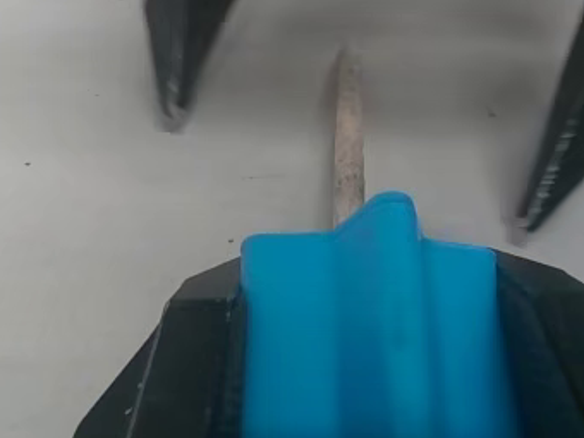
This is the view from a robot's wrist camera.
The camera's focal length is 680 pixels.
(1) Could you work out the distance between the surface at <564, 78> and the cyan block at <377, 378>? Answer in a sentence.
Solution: The real-world distance between the surface at <564, 78> and the cyan block at <377, 378> is approximately 6.3 cm.
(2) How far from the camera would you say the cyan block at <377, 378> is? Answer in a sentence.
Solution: The cyan block at <377, 378> is at a depth of 7.2 cm.
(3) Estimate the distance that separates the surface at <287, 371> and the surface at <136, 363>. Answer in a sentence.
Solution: The distance from the surface at <287, 371> to the surface at <136, 363> is 1.7 cm.
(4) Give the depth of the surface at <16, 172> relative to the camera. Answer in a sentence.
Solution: Measured from the camera, the surface at <16, 172> is 11.9 cm away.
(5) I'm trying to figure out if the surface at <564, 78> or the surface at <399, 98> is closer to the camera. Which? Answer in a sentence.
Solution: Depth-wise, of the surface at <564, 78> and the surface at <399, 98>, the nearer is the surface at <564, 78>.
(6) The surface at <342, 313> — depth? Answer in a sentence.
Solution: The image puts the surface at <342, 313> at a depth of 8.0 cm.
